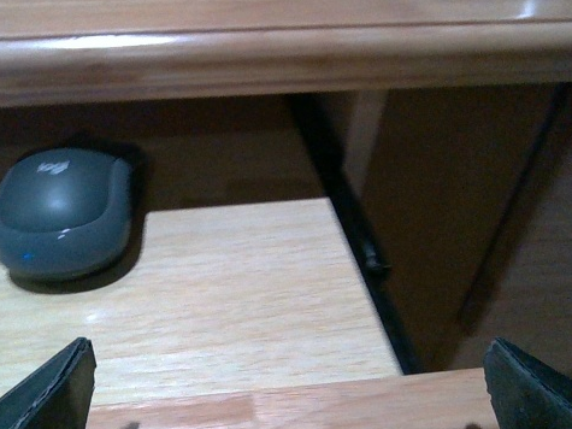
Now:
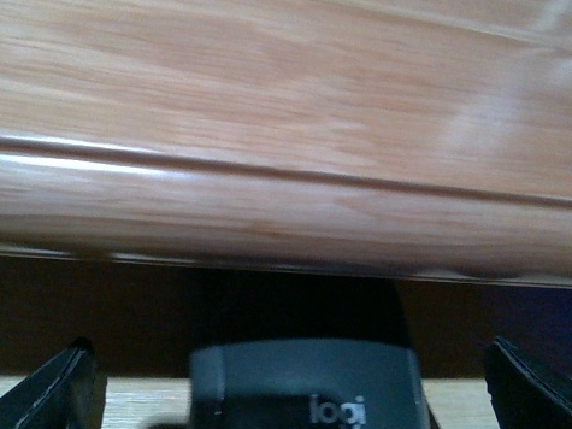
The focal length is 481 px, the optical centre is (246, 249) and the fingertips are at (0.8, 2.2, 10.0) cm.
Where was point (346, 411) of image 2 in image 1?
[57, 165]
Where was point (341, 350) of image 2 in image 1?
[68, 150]
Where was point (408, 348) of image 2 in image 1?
[120, 158]
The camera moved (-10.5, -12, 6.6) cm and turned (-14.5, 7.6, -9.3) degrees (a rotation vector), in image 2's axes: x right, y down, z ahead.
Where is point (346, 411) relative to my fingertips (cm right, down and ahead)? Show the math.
In image 1: (57, 165)
Lens distortion: small
Corrected for the turn = (57, 165) rotated by (14.5, -7.6, 9.3) degrees = (-14, -21)
Disparity in y = -21 - 411 = -432 px
Pixels from centre = -21 - 249 = -270 px
Depth = (focal length × move down - pixels from centre × move ahead) / disparity = (481 × (-12) - (-270) × 6.6) / (-432) = (-5772 - (-1782)) / (-432) = -3990 / (-432) = 9.2 cm
Right of the camera = (x - centre x) × depth / focal length = (346 - 246) × 9.2 / 481 = 1.9 cm
Down from the camera = (y - centre y) × depth / focal length = (411 - 249) × 9.2 / 481 = 3.1 cm
Offset = (right, down, depth) - fingertips = (1.9, 3.1, 9.2) - (0.8, 2.2, 10.0) = (1.1, 0.9, -0.8) cm
Between the fingers? yes
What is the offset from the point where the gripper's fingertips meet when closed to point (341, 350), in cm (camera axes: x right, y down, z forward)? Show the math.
In image 1: (68, 150)
Lens distortion: small
Corrected for the turn = (68, 150) rotated by (14.5, -7.6, 9.3) degrees = (1, -37)
Disparity in y = -37 - 350 = -387 px
Pixels from centre = -37 - 249 = -286 px
Depth = (focal length × move down - pixels from centre × move ahead) / disparity = (481 × (-12) - (-286) × 6.6) / (-387) = (-5772 - (-1887.6)) / (-387) = -3884.4 / (-387) = 10.0 cm
Right of the camera = (x - centre x) × depth / focal length = (341 - 246) × 10.0 / 481 = 2.0 cm
Down from the camera = (y - centre y) × depth / focal length = (350 - 249) × 10.0 / 481 = 2.1 cm
Offset = (right, down, depth) - fingertips = (2.0, 2.1, 10.0) - (0.8, 2.2, 10.0) = (1.2, -0.1, 0.0) cm
Between the fingers? yes
